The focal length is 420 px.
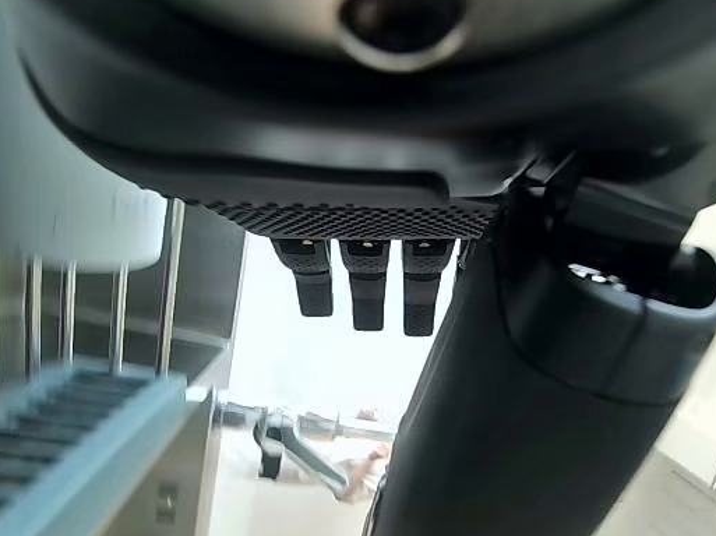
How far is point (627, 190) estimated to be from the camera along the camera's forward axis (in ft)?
0.20

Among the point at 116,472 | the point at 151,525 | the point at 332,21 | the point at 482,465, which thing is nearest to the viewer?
the point at 332,21

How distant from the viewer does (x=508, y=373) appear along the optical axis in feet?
0.23

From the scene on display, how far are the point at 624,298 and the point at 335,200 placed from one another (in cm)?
4.9

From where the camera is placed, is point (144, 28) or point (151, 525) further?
point (151, 525)

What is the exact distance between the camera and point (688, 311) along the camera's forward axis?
60 millimetres

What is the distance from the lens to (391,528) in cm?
8.8

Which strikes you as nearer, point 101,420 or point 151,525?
point 101,420

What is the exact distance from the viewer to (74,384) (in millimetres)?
274

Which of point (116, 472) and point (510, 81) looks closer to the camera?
point (510, 81)

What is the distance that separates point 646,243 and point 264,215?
0.221 ft

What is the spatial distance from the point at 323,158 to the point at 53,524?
0.20 metres

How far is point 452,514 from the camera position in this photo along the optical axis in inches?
3.14

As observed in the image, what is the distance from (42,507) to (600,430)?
212mm

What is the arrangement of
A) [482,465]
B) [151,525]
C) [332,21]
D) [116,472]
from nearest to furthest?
[332,21] → [482,465] → [116,472] → [151,525]

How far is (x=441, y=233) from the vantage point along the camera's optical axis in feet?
0.29

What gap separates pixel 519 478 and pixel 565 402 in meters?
0.02

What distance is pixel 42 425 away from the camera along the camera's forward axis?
0.23 metres

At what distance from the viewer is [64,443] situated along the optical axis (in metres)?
0.22

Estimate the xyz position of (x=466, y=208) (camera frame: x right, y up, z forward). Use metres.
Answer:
(0.020, 0.011, 0.078)

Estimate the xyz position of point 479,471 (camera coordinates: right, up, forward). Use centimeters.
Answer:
(2.4, -4.0, 7.7)

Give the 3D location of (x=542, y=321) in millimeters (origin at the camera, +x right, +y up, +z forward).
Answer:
(30, -9, 66)

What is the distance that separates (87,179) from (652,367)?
0.23m
